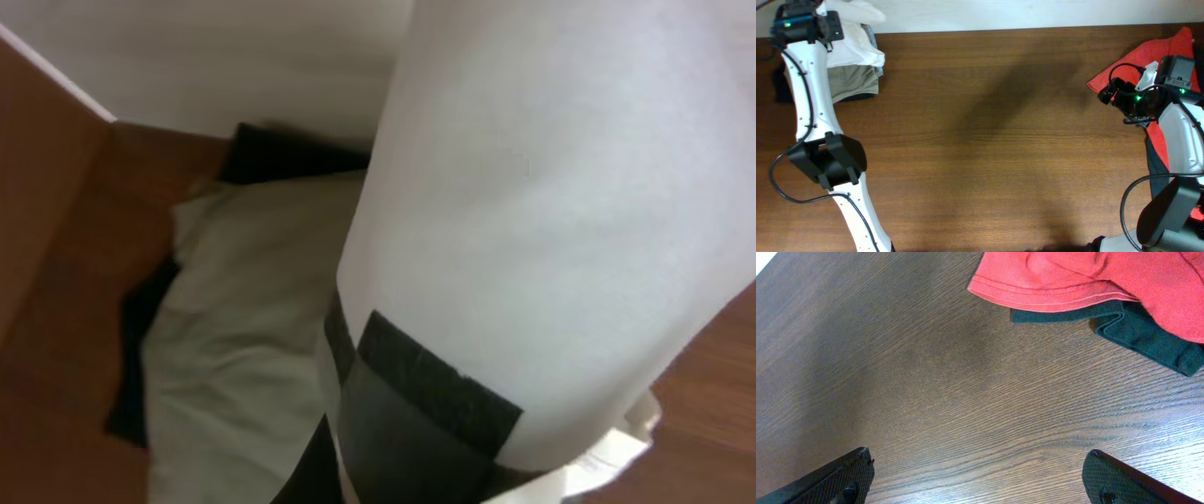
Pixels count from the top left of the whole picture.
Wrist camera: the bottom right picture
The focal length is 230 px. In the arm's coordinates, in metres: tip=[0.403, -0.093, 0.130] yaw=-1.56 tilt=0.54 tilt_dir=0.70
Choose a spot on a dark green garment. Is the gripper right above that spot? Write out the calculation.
Dark green garment: pixel (1148, 332)
Where the gripper would land: (1029, 410)
Offset right in the picture ≈ 0.097 m
Offset up in the picture ≈ 0.070 m
Picture right, in the arm's axes = (cos(yaw), sin(yaw)) = (cos(-1.56), sin(-1.56)) = (0.011, -1.000)
Picture up, in the arm's axes = (-sin(yaw), cos(yaw)) = (1.000, 0.011)
Move = offset right × picture right + offset up × picture up = 0.097 × (0.011, -1.000) + 0.070 × (1.000, 0.011) = (0.071, -0.096) m
Target = tip + move = (0.403, -0.093) + (0.071, -0.096) = (0.474, -0.189) m
Distance to move = √(0.071² + (-0.096)²) = 0.119 m
Lined up (within 0.02 m)? 0.119 ≥ 0.02, so no
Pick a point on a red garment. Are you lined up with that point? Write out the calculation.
Red garment: pixel (1092, 272)
Where the gripper would land: (1029, 410)
Offset right in the picture ≈ 0.054 m
Offset up in the picture ≈ 0.120 m
Picture right, in the arm's axes = (cos(yaw), sin(yaw)) = (cos(-1.56), sin(-1.56)) = (0.011, -1.000)
Picture up, in the arm's axes = (-sin(yaw), cos(yaw)) = (1.000, 0.011)
Move = offset right × picture right + offset up × picture up = 0.054 × (0.011, -1.000) + 0.120 × (1.000, 0.011) = (0.121, -0.053) m
Target = tip + move = (0.403, -0.093) + (0.121, -0.053) = (0.524, -0.146) m
Distance to move = √(0.121² + (-0.053)²) = 0.132 m
Lined up (within 0.02 m)? 0.132 ≥ 0.02, so no
